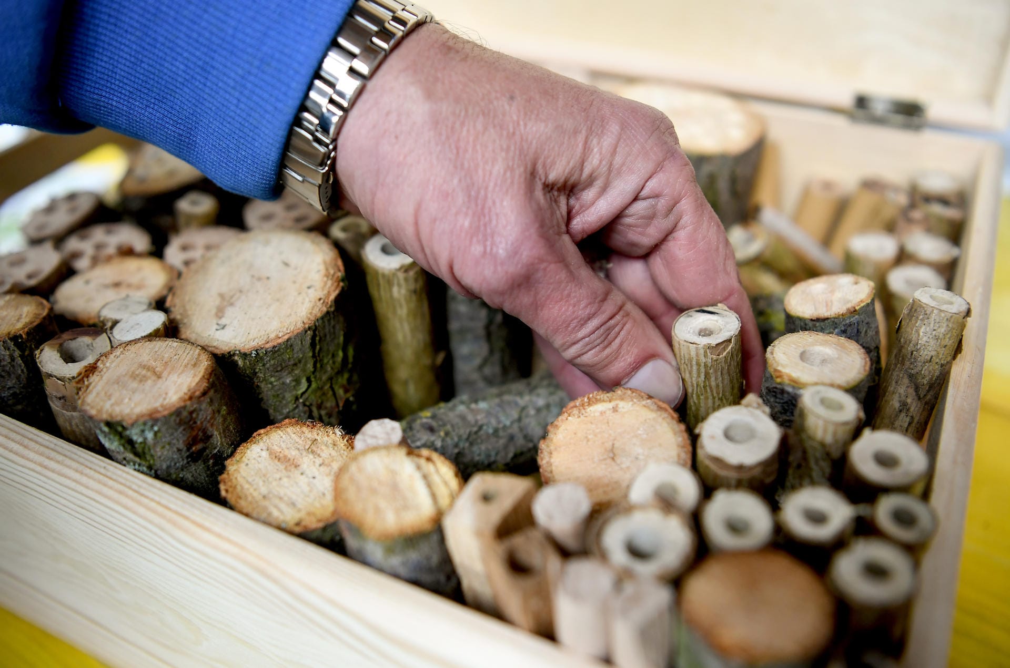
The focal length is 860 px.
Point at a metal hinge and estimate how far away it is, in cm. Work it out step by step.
Location: (889, 112)
Edges: (852, 106), (925, 117)
Size in the image = √((925 − 852)² + (117 − 106)²) = 74 px
True size ≈ 3.2 cm
Distance from the camera = focal length × true size ÷ size in the image = 860 × 3.2 ÷ 74 = 37.2 cm
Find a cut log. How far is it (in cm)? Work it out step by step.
Location: (275, 323)
Edges: (218, 248), (352, 424)
Size in the image = √((352 − 218)² + (424 − 248)²) = 221 px
True size ≈ 6.6 cm
Distance from the camera = focal length × true size ÷ size in the image = 860 × 6.6 ÷ 221 = 25.7 cm
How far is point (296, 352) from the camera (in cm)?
24.7
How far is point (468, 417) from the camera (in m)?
0.266
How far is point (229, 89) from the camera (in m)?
0.217
